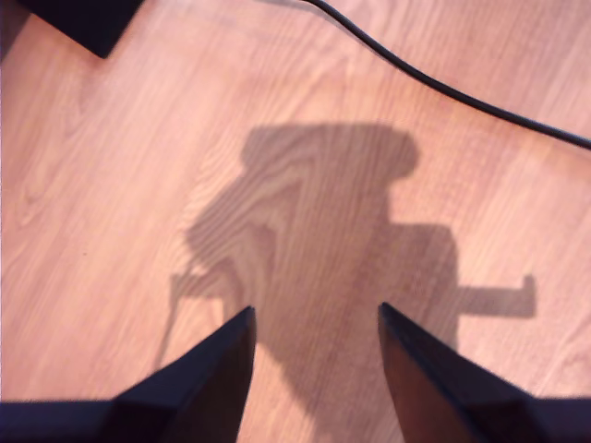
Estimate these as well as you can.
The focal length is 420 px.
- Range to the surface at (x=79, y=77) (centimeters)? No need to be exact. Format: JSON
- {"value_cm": 29}
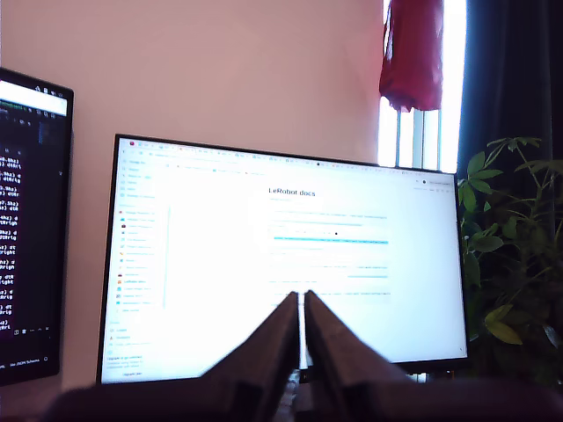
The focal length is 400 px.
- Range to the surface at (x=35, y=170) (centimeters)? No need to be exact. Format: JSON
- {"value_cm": 50}
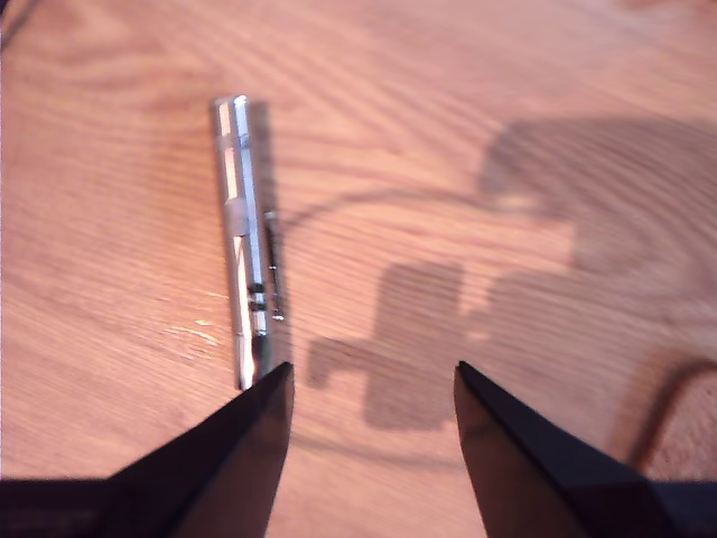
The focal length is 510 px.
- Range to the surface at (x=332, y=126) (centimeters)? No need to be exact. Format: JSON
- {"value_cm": 21}
